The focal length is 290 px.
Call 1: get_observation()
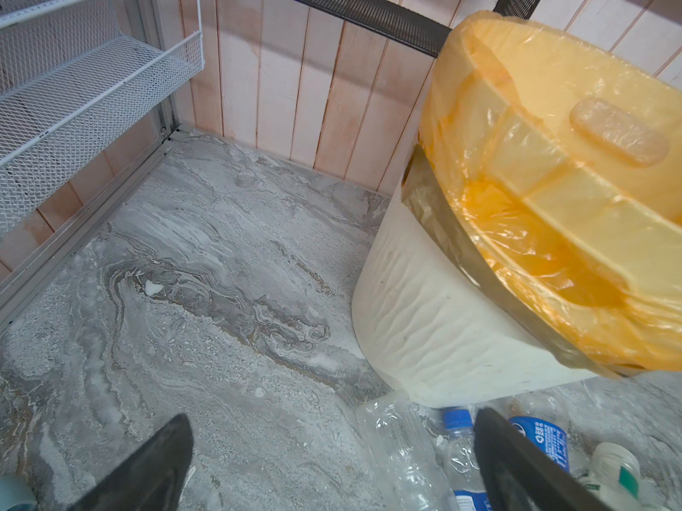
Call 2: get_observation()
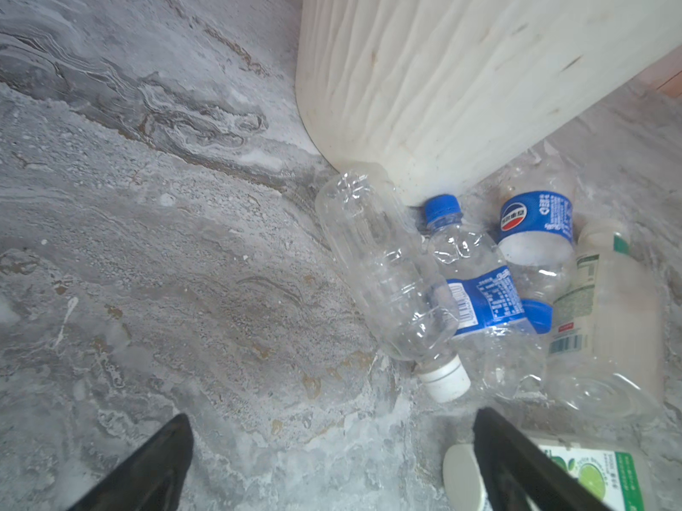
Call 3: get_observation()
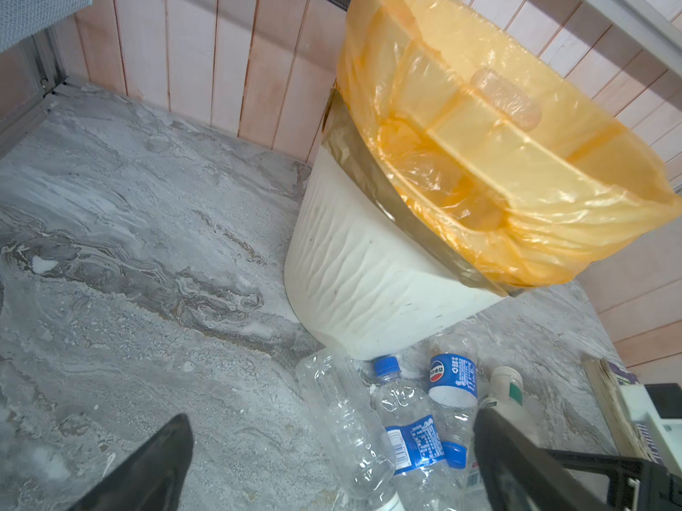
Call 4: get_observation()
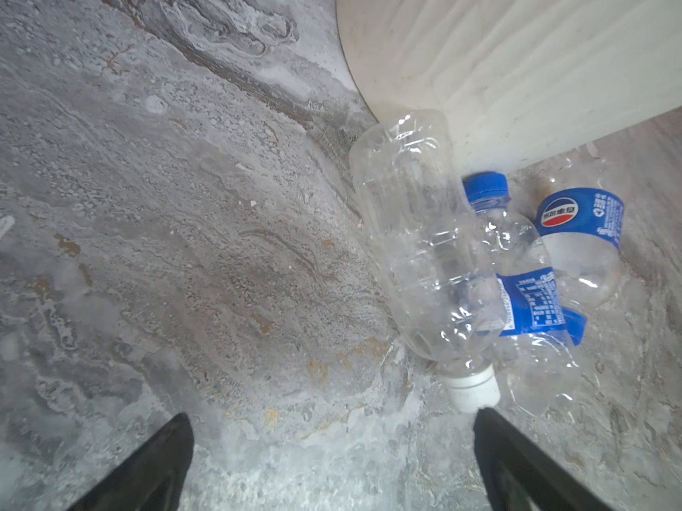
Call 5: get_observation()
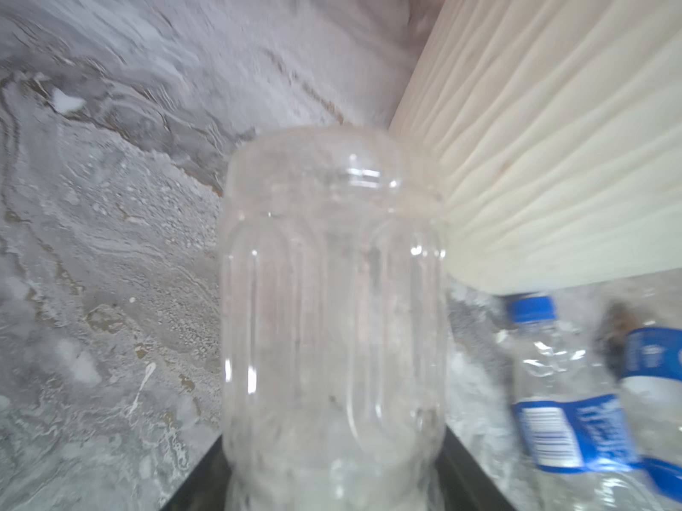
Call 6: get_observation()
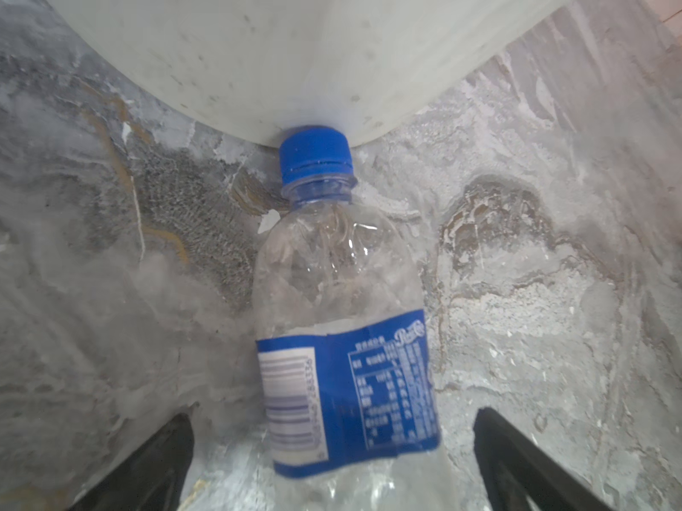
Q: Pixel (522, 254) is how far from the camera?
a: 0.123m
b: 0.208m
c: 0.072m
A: b
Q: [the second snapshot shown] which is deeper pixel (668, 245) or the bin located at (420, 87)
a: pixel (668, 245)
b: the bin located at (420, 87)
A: a
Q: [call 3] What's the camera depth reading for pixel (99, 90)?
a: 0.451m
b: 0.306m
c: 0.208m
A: a
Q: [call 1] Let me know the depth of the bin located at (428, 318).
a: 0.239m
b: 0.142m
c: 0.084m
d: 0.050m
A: a
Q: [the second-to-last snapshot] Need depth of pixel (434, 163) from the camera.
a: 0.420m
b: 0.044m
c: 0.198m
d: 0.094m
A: c
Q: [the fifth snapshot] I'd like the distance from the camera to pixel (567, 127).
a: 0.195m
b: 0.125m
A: b
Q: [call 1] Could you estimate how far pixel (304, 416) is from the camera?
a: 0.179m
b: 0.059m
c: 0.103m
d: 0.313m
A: d
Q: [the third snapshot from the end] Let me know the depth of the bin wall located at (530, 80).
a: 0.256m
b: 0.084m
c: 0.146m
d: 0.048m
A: c
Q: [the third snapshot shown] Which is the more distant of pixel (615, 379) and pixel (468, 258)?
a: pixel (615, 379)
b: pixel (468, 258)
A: a
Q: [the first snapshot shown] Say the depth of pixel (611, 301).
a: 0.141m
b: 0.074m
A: a
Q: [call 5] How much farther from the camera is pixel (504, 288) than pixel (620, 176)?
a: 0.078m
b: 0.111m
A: b
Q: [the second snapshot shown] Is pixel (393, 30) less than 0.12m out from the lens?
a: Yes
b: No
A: b
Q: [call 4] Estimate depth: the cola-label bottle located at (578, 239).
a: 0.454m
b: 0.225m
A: b
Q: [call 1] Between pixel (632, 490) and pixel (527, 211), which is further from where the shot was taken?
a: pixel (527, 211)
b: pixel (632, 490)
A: b
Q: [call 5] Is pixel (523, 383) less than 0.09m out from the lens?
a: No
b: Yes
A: a
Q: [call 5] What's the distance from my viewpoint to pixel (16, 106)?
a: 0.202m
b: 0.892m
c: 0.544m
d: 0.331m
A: a
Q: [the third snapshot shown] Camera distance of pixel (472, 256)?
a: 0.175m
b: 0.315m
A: a
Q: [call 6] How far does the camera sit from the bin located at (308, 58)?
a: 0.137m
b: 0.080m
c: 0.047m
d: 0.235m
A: b
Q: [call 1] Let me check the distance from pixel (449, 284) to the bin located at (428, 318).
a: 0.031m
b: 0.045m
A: b
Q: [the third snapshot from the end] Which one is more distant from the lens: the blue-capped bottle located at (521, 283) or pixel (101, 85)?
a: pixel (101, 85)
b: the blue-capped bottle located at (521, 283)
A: b
